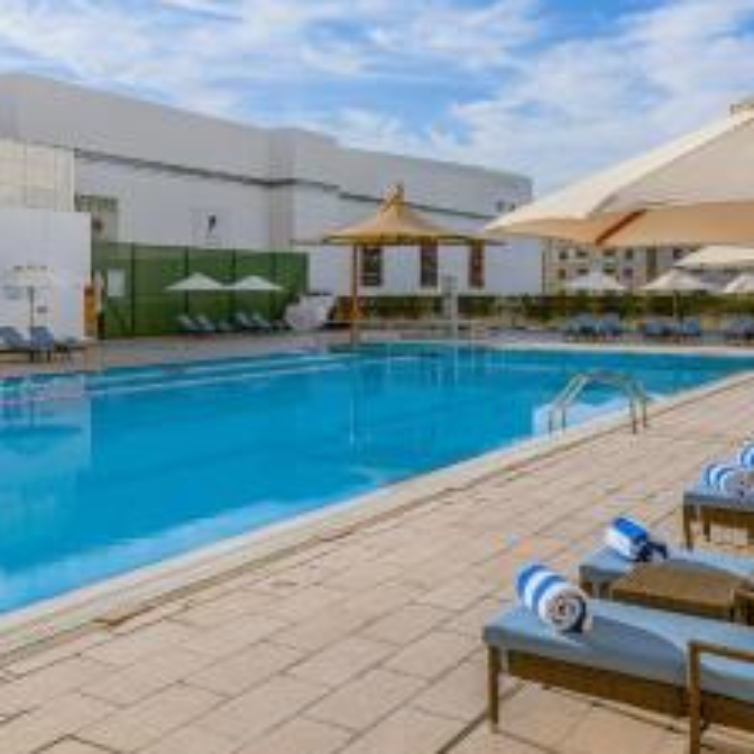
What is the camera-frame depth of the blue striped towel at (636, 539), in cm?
425.0
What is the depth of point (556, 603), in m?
3.227
